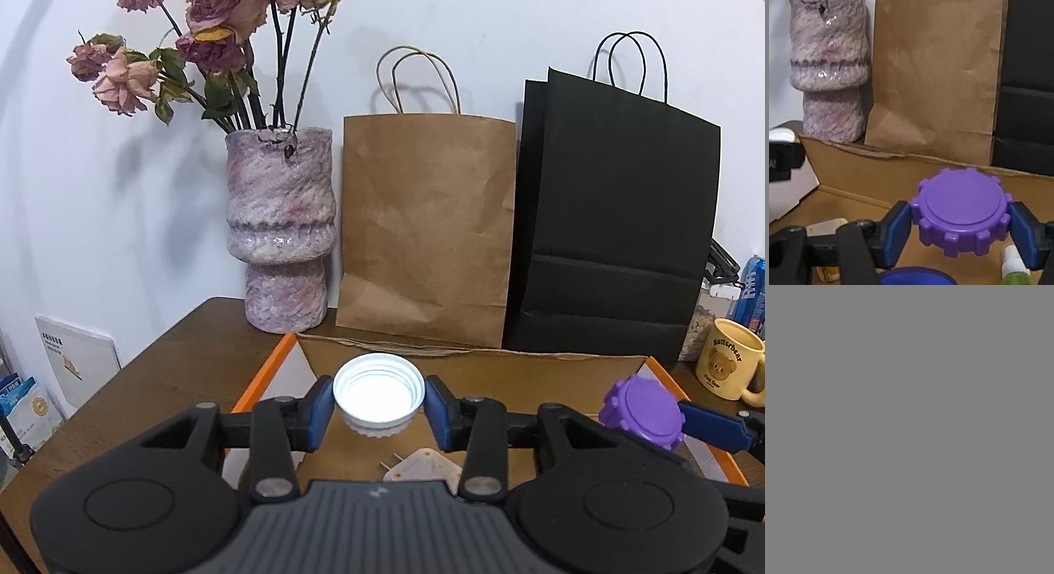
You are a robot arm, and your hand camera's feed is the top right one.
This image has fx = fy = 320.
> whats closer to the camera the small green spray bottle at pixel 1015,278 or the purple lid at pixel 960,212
purple lid
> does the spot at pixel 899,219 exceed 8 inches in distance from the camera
no
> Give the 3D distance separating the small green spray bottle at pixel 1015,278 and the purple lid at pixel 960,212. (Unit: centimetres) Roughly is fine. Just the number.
11
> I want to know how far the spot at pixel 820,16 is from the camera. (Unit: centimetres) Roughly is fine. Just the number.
42
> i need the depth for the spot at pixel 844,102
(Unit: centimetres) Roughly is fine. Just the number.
50
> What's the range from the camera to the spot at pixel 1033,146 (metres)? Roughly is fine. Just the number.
0.36
